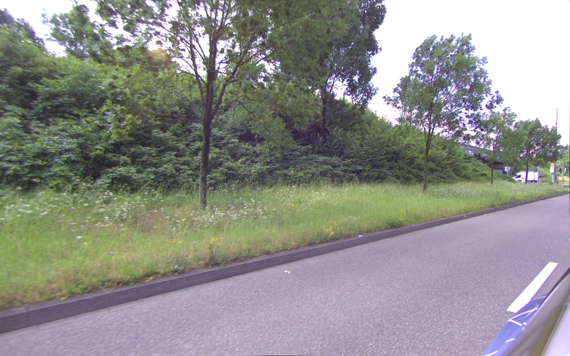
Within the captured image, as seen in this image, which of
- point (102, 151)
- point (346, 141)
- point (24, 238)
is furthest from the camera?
point (346, 141)

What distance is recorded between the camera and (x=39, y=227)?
5.86 metres

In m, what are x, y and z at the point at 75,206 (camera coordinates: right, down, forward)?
(-5.24, 0.78, 7.52)

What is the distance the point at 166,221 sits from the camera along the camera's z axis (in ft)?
22.7

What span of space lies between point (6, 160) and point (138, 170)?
11.0ft

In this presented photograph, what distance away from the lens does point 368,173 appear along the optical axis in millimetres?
18808

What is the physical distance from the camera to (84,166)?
30.9 feet

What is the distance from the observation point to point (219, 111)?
19189 millimetres

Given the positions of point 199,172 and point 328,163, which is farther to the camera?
point 328,163

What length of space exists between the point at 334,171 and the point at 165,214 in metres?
10.9

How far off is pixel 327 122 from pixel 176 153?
11.7 meters

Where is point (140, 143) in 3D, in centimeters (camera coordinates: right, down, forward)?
(-564, -122, 1181)

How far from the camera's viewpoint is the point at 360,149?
20.6 metres

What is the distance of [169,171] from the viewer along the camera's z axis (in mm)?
11184

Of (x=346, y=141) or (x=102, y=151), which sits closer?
(x=102, y=151)

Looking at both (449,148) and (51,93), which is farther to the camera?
(449,148)

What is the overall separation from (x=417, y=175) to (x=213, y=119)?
15.4m

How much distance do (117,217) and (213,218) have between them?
231 centimetres

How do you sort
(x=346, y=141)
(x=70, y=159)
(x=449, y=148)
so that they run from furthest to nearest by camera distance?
(x=449, y=148) → (x=346, y=141) → (x=70, y=159)

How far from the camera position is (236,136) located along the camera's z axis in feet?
53.2

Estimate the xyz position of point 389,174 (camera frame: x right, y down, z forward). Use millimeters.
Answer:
(7660, 24, 20896)

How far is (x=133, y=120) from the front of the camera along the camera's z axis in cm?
1211

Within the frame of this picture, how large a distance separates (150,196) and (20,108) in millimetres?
6419
